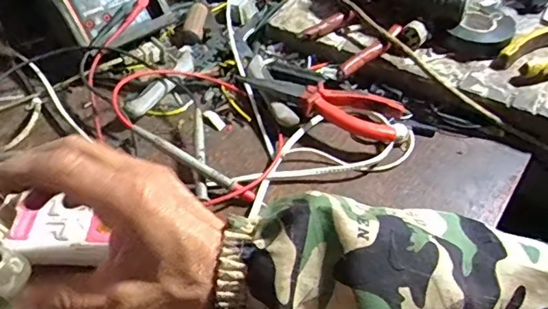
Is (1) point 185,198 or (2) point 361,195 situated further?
(2) point 361,195

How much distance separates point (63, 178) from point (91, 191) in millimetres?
16

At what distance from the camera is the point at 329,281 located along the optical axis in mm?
285

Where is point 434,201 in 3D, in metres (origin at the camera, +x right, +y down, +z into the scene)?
(0.135, 0.039, 0.432)

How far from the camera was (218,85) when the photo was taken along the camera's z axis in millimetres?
512

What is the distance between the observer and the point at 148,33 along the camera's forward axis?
1.778 ft

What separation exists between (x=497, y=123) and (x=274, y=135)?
204 millimetres

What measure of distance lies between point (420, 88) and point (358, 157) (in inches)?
3.91

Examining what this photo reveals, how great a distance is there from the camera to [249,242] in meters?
0.288

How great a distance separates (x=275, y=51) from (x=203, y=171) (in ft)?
0.648

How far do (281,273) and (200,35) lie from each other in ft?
1.179

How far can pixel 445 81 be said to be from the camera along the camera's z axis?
49.0 cm

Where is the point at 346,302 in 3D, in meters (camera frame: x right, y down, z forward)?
(0.040, 0.081, 0.280)

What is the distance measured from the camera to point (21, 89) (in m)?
0.510

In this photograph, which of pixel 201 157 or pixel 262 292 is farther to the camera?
pixel 201 157

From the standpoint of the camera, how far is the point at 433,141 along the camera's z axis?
479 millimetres

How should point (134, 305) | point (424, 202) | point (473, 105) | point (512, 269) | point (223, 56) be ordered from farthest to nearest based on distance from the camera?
point (223, 56) → point (473, 105) → point (424, 202) → point (512, 269) → point (134, 305)

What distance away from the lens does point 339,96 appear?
47.6cm

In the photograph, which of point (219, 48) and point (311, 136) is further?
point (219, 48)

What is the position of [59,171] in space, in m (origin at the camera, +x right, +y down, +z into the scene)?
(-0.109, 0.009, 0.260)

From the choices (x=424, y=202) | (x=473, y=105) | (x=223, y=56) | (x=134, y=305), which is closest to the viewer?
(x=134, y=305)

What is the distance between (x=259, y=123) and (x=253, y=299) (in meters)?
0.230

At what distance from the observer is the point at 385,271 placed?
0.285 metres
